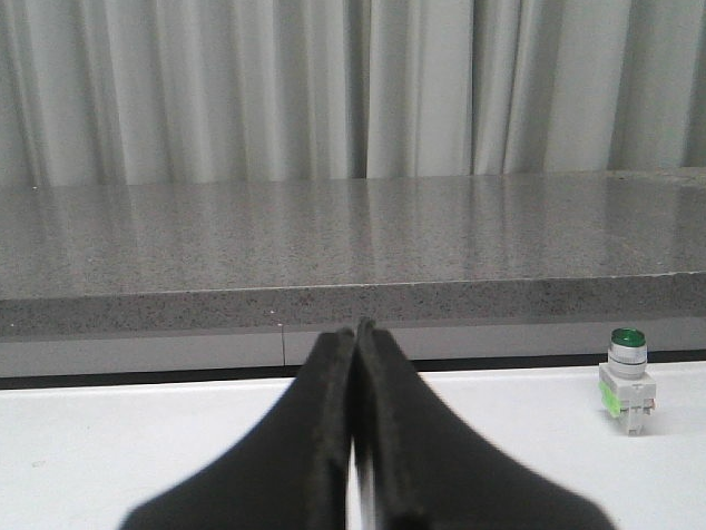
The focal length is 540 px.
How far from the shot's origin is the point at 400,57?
42.03 inches

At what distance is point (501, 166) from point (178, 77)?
67.7cm

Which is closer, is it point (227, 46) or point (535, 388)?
point (535, 388)

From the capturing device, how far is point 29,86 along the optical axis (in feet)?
3.488

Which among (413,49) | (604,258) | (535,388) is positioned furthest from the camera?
(413,49)

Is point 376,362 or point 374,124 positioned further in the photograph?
point 374,124

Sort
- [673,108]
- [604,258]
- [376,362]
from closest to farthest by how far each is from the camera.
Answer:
[376,362] < [604,258] < [673,108]

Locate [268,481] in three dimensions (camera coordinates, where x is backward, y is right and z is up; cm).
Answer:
(-6.7, -1.0, -2.6)

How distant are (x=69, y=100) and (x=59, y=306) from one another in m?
0.728

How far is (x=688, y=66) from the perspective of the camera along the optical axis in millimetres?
1098

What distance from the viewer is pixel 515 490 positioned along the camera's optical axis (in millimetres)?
64

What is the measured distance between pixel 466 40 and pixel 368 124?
24.5cm

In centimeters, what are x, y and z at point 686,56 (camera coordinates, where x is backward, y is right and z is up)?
(-109.3, 67.4, 42.2)

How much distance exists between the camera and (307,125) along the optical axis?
1.124 m

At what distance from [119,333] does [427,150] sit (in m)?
0.752

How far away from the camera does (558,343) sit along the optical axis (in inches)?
21.70

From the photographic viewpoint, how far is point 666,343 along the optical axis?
54.9cm

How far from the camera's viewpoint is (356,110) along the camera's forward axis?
43.45 inches

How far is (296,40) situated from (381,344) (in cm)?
106.6

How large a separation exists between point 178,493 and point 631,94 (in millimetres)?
1303

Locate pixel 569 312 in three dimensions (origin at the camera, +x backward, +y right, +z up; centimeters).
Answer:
(-52.9, 20.8, -4.5)

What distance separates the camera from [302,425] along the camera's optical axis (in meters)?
0.081

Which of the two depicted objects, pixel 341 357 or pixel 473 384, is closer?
pixel 341 357
